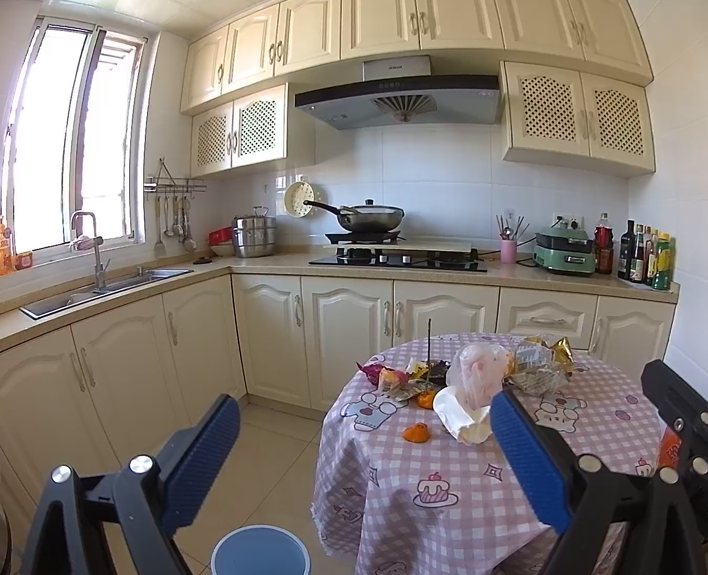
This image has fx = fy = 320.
Let me know the depth of the crumpled white paper located at 460,418. No need to be exact.
Answer:
15 inches from the camera.
Can you tell how far the pink checked cloth located at 465,486 is from the camera? No need to be exact.
Answer:
The pink checked cloth located at 465,486 sits about 12 inches away.
how far between the crumpled white paper located at 460,418 and the light blue bin located at 261,573
No need to be exact.
Answer:
Just about 33 inches.
Is distance camera to the orange peel located at 416,434 smaller than 8.2 inches? Return a boolean.
Answer:
False
